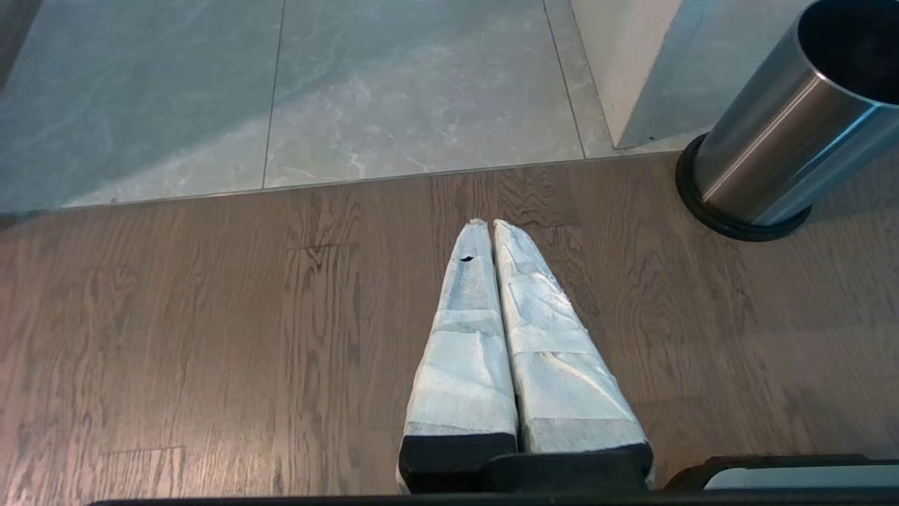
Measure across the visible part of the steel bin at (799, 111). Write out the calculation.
Real span ≈ 18.6 cm
Edges: (754, 72), (863, 165)
Span in pixels = √((863 - 754)² + (165 - 72)²) = 143 px
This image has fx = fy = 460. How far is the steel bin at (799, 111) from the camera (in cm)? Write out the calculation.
Depth = focal length × real span / span in pixels = 460 × 18.6 / 143 = 59.8 cm
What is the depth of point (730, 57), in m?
0.956
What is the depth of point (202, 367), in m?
0.717
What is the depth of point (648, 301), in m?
0.738
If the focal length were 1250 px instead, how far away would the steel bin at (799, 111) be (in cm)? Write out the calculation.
Depth = focal length × real span / span in pixels = 1250 × 18.6 / 143 = 162.6 cm
